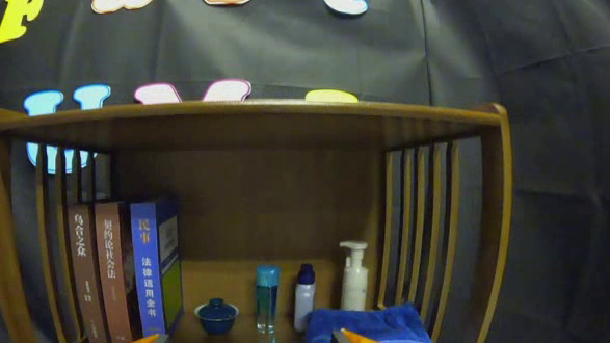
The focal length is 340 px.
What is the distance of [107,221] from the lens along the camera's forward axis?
410 millimetres

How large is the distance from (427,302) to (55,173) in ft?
1.918

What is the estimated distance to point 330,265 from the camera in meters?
0.648

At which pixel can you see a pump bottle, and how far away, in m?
[353,275], 0.553 m

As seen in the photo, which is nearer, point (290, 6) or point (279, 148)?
point (279, 148)

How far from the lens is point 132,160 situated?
600 millimetres

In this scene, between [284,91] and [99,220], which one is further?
[284,91]

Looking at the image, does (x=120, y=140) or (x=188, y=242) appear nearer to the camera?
(x=120, y=140)

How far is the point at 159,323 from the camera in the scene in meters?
0.423

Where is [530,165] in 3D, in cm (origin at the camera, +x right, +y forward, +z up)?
(62.9, 79.1, 3.6)

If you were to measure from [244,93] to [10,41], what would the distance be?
834mm

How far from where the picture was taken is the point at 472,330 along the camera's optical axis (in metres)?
0.314

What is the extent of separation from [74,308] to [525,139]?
43.49 inches

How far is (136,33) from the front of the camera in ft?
2.609

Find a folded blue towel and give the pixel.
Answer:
(371,339)

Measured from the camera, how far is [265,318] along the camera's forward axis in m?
0.530

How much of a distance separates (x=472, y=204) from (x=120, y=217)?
88.4 centimetres

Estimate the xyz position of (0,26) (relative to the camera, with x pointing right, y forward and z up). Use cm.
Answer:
(-99.1, 70.2, 63.0)

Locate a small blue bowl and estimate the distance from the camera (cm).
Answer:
(216, 316), 48.9 cm

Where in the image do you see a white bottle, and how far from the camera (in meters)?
(303, 296), 0.538 meters

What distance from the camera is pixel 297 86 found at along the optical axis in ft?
2.846
